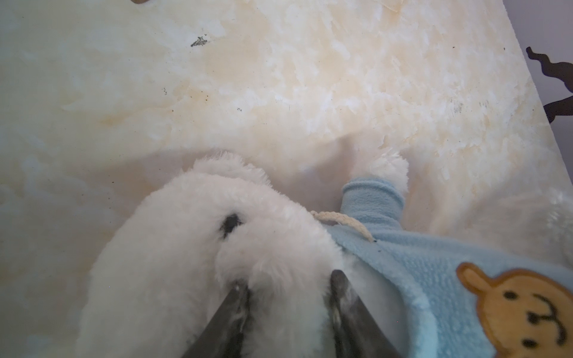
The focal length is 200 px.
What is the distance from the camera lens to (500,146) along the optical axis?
0.994ft

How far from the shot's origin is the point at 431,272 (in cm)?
9.4

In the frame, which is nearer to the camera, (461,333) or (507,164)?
(461,333)

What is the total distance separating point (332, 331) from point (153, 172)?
13.7 cm

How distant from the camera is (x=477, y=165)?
275 mm

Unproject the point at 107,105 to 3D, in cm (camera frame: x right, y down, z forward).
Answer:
(-12.2, -4.0, 13.3)

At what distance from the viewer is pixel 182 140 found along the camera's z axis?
14.7 cm

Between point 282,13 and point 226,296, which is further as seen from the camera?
point 282,13

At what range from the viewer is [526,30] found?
0.419m

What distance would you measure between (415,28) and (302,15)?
0.569 feet

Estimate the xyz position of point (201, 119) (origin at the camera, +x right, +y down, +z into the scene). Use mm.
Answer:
(-67, -37, 154)

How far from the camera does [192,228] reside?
88 millimetres

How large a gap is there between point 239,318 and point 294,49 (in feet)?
0.660

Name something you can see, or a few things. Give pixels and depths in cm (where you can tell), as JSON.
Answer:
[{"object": "teddy bear", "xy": [186, 232], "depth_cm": 8.7}, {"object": "dark eye", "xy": [230, 223], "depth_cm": 9.2}, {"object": "sleeve", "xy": [372, 198]}, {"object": "light blue fleece shirt", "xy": [434, 263], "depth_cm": 9.6}]

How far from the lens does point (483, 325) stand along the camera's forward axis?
0.082 m

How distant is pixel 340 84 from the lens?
208 mm

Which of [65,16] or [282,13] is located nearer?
[65,16]

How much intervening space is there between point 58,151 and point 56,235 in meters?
0.046
